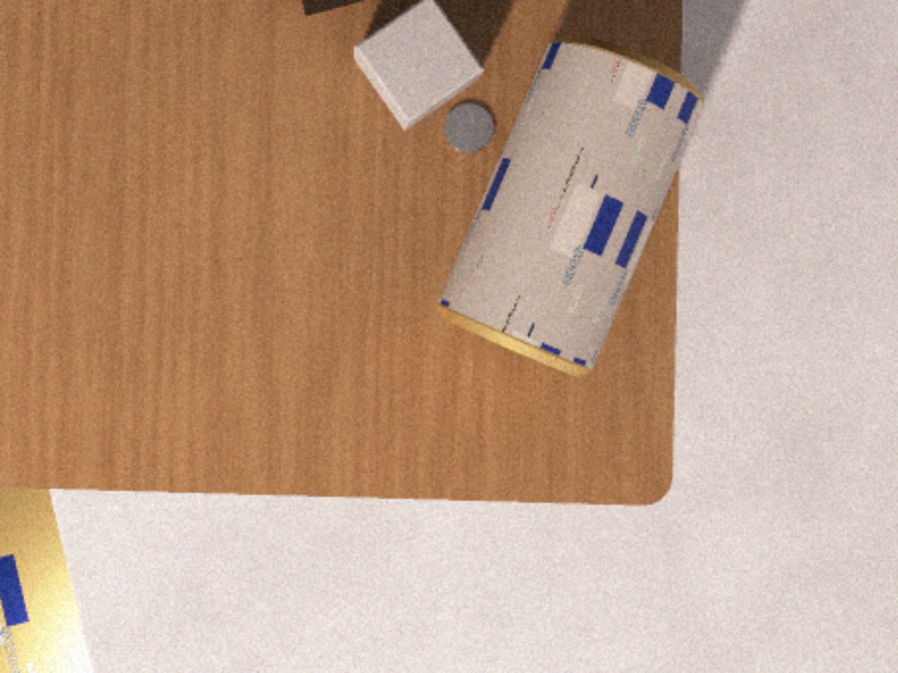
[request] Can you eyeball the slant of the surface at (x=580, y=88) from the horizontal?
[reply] 32 deg
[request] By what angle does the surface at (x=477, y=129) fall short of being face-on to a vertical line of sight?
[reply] 0 deg
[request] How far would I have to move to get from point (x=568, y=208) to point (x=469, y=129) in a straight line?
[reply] 8 cm
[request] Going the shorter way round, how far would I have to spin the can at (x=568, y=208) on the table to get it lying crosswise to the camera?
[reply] 67 deg
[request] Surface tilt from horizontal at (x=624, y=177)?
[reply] 19 deg
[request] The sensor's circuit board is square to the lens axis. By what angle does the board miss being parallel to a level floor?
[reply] 5 deg
